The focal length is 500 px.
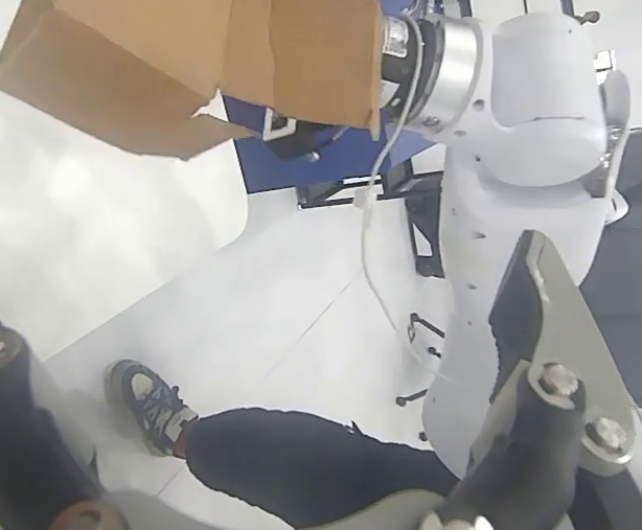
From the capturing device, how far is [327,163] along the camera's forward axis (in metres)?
0.720

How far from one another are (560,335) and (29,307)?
38.0 centimetres

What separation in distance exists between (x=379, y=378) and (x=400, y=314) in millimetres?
533

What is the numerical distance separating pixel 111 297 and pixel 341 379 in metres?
2.040

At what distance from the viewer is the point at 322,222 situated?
7.768 ft

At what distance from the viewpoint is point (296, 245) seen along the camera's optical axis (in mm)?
2136

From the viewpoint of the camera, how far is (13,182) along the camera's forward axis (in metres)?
0.355

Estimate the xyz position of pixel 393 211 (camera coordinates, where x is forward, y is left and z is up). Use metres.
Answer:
(3.247, -0.465, 0.345)

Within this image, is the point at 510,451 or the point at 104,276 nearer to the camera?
the point at 510,451

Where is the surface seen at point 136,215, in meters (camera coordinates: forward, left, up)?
(0.467, 0.178, 0.047)

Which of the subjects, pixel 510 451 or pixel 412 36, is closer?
pixel 510 451

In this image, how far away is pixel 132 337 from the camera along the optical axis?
132.9 centimetres

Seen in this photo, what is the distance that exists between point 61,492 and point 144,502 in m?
0.012

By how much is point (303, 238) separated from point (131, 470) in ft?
3.872

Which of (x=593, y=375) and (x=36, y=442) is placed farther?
(x=593, y=375)

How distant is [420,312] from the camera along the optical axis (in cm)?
350.9

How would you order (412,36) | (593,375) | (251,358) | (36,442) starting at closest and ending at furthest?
(36,442)
(593,375)
(412,36)
(251,358)

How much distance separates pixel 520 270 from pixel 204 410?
61.52 inches

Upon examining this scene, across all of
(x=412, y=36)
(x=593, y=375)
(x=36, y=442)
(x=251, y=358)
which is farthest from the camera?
(x=251, y=358)

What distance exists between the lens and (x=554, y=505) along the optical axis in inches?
2.90

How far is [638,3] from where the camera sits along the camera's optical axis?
567.1cm

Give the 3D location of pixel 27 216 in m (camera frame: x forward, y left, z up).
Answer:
(0.366, 0.228, 0.036)

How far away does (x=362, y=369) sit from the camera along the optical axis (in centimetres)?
261.8
